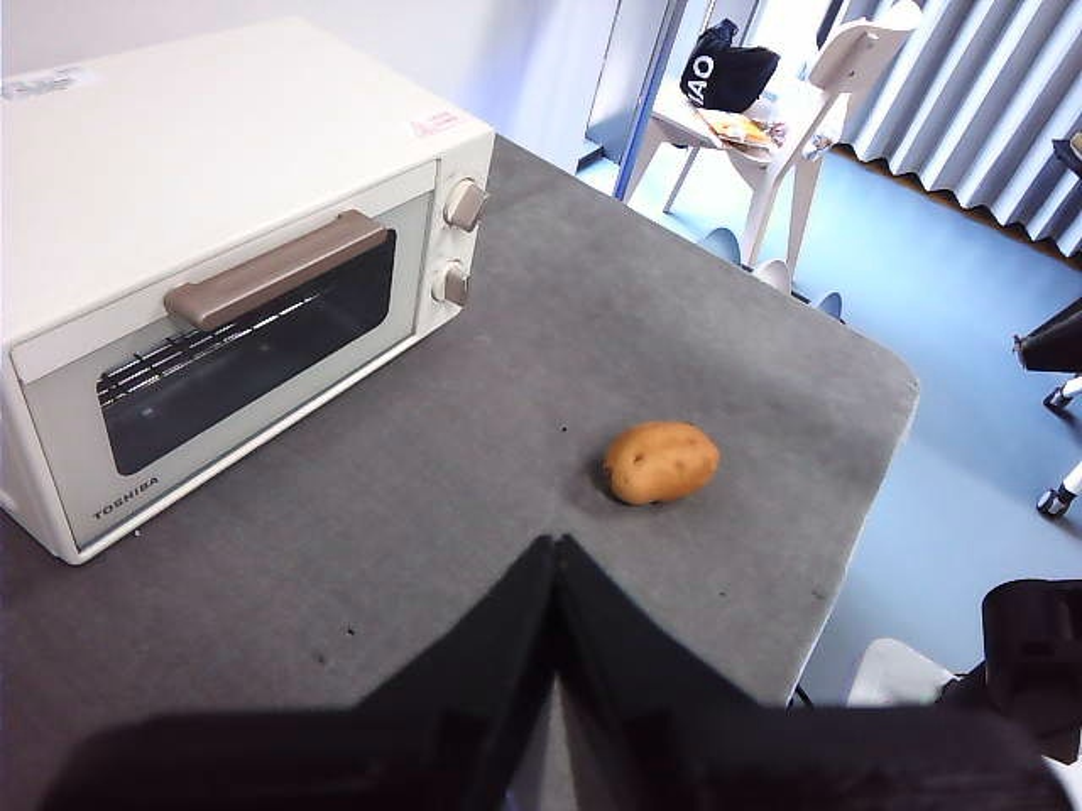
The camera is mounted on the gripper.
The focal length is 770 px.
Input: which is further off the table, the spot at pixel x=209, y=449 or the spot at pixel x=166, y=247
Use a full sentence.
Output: The one that's higher is the spot at pixel x=166, y=247.
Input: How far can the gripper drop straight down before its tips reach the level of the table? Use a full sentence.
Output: The fingertips are 0.357 m off the table.
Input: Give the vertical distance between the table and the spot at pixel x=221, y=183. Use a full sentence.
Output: Relative to the table, the height of the spot at pixel x=221, y=183 is 0.205 m.
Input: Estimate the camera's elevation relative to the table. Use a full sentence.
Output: The camera is 0.463 m above the table.
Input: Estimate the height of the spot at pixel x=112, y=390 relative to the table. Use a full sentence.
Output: Measured up from the table, the spot at pixel x=112, y=390 is at 0.142 m.
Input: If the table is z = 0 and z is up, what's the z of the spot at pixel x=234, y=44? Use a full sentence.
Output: Relative to the table, the height of the spot at pixel x=234, y=44 is 0.207 m.
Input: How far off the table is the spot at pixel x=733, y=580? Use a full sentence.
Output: Relative to the table, the height of the spot at pixel x=733, y=580 is 0.000 m.
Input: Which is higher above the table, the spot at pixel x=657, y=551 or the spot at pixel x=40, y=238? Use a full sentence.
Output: Of the spot at pixel x=657, y=551 and the spot at pixel x=40, y=238, the spot at pixel x=40, y=238 is higher.
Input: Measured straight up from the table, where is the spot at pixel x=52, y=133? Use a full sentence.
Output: Relative to the table, the height of the spot at pixel x=52, y=133 is 0.206 m.
